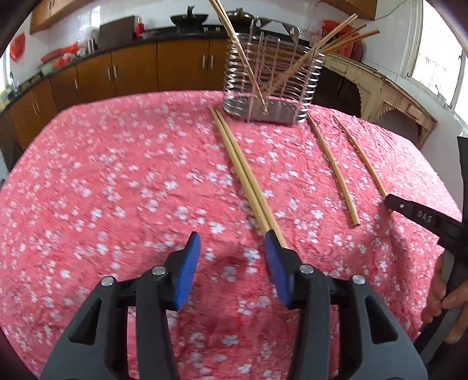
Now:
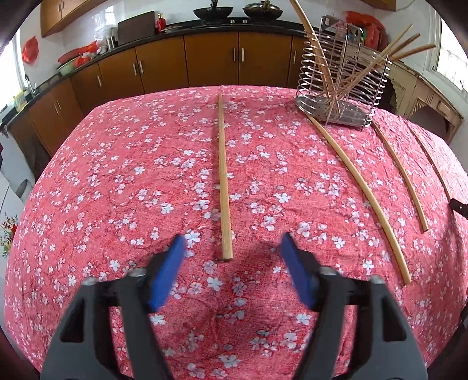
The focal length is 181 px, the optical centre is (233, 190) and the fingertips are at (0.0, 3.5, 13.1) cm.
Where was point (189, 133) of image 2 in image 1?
[125, 136]
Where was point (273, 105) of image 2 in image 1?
[201, 108]
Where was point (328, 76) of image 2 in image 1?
[251, 75]
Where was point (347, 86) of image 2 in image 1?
[274, 84]
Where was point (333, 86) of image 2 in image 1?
[258, 84]
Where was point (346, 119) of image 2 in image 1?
[271, 116]
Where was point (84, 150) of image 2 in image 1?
[47, 149]
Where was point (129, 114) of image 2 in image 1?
[85, 119]
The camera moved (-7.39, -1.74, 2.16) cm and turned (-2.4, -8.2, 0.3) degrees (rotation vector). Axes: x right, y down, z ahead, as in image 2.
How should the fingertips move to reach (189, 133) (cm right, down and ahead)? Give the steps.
Same point in image 1: (125, 136)
Lens distortion: too large to triangulate
Depth by eye ≈ 20.3 cm
Right of the camera ≈ -5.2 cm
Down from the camera ≈ -6.8 cm
Offset = (right, down, depth) - fingertips = (-5.2, -6.8, 20.3) - (0.0, 3.5, 13.1) = (-5.2, -10.3, 7.2) cm
Would the fingertips close on that exact spot? no
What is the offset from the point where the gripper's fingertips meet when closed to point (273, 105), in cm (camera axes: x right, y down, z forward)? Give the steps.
Same point in image 1: (201, 108)
Lens distortion: too large to triangulate
Depth by eye ≈ 24.7 cm
Right of the camera ≈ 6.1 cm
Down from the camera ≈ -12.7 cm
Offset = (right, down, depth) - fingertips = (6.1, -12.7, 24.7) - (0.0, 3.5, 13.1) = (6.1, -16.2, 11.6) cm
Would the fingertips close on that exact spot? no
